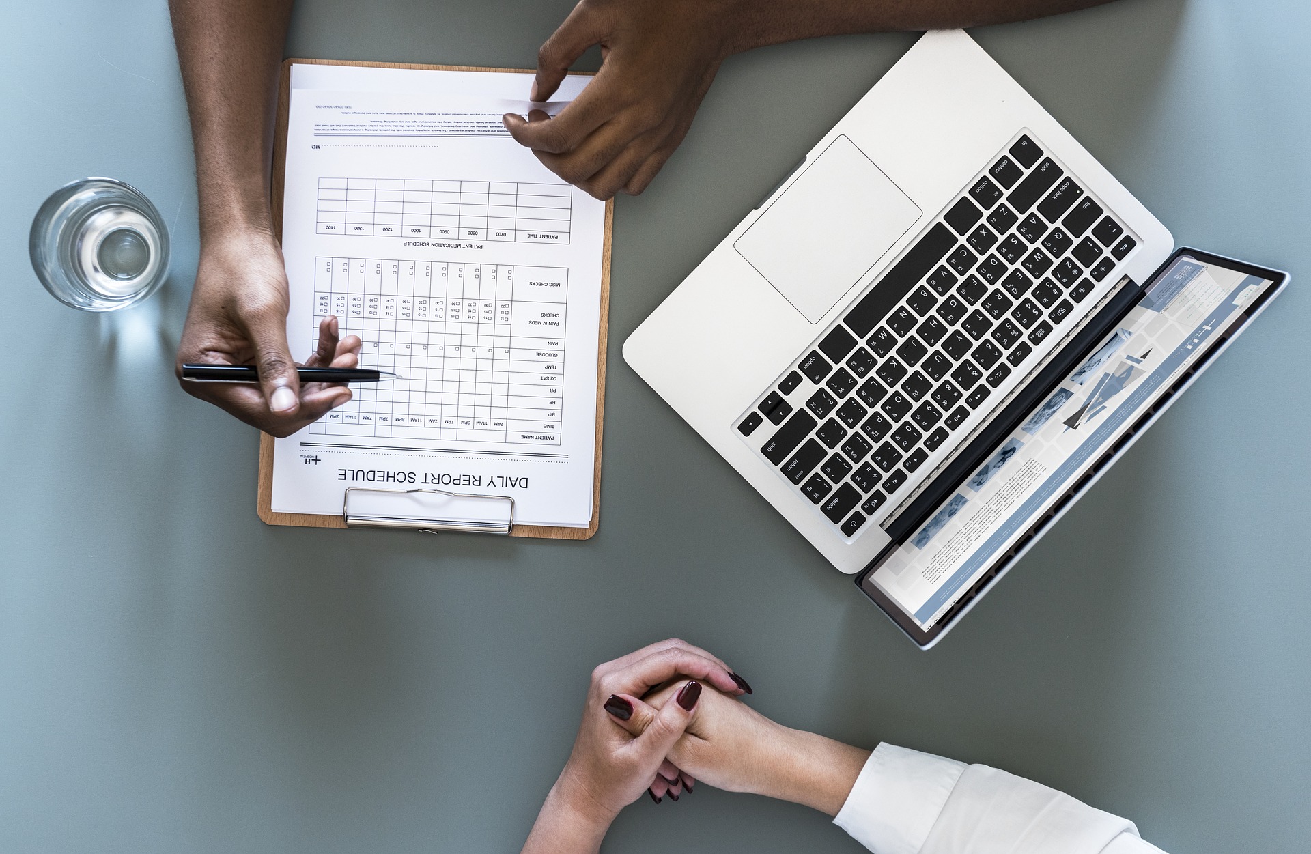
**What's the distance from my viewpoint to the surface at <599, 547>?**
63.2 centimeters

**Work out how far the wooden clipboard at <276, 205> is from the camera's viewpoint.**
62.5 centimeters

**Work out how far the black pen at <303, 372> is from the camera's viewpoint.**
56.2 centimeters

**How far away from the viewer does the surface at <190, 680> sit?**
63.4 centimeters

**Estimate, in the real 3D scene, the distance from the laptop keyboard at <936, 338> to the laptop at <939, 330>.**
0.5 centimeters

